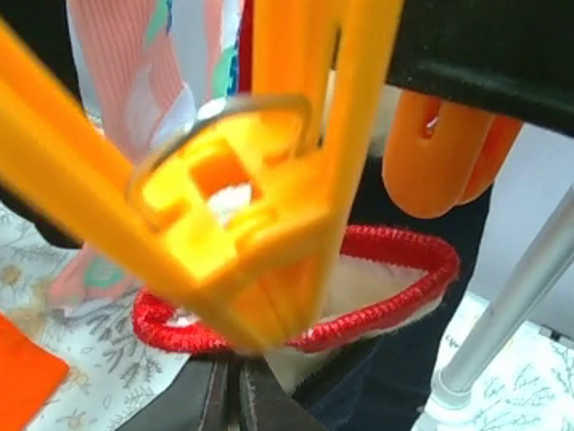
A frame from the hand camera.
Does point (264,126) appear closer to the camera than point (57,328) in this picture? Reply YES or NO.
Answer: YES
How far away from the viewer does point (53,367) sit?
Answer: 48 centimetres
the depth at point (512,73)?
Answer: 8 centimetres
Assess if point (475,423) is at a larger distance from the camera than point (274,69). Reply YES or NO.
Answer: YES
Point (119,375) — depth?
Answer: 49 centimetres
